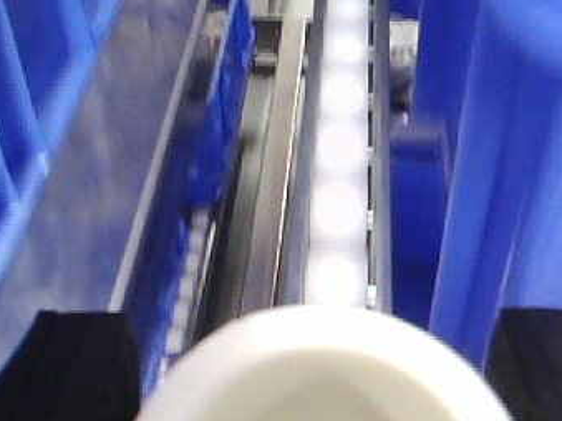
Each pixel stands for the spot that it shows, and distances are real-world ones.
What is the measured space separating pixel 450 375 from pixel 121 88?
0.847 ft

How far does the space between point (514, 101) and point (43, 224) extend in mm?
175

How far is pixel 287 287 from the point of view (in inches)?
12.20

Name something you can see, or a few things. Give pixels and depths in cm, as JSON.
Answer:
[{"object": "white roller track", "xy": [345, 106], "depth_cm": 37.5}, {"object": "white round-mouthed valve", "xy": [327, 411], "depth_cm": 10.5}]

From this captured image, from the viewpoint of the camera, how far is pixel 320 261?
0.312 m

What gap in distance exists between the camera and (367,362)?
101mm

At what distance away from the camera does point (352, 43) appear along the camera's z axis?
407 millimetres

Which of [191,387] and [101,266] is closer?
[191,387]

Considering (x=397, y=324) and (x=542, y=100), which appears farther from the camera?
(x=542, y=100)

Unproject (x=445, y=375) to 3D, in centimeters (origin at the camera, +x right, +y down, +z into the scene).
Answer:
(1.9, 1.9, 9.6)

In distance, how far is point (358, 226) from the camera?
0.323 metres

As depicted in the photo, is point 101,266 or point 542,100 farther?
point 101,266

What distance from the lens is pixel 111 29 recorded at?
0.358 meters

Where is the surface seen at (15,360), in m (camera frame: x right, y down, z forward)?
(-0.031, 0.017, 0.100)

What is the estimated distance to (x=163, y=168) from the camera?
31.0 centimetres

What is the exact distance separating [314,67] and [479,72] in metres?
0.218

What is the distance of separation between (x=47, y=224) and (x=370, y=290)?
0.117 metres

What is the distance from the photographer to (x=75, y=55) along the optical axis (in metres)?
0.342
